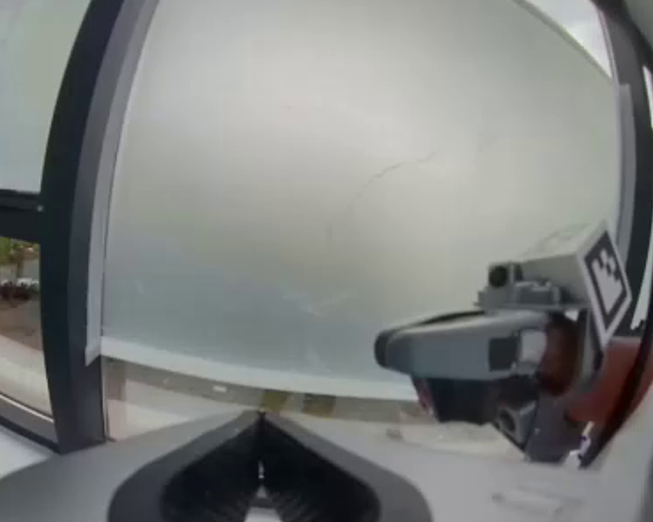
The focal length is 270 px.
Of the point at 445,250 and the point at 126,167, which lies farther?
the point at 445,250

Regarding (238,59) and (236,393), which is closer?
(238,59)

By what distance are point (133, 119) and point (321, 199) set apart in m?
0.463

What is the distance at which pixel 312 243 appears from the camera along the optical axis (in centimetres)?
60.3

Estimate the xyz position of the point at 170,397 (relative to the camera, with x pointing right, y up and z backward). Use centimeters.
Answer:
(-41.2, -38.0, -59.1)

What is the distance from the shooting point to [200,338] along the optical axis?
575 millimetres

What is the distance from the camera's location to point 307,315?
62.6 centimetres

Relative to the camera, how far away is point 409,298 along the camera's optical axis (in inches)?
26.73

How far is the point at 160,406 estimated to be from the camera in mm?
588

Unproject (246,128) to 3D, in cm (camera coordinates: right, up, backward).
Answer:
(-16.0, 29.2, -53.3)

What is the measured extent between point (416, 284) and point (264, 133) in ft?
1.645

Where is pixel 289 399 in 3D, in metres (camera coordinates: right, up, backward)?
(-0.086, -0.370, -0.659)

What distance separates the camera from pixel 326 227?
60.5 centimetres

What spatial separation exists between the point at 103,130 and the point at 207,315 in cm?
46.7

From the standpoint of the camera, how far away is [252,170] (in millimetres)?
550

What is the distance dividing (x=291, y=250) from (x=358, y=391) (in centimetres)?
42.4

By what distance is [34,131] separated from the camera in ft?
1.218

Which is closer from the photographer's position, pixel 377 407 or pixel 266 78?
pixel 266 78

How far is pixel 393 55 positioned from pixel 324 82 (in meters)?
0.198

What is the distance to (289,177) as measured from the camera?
1.873 feet

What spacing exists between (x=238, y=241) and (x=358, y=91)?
442 mm
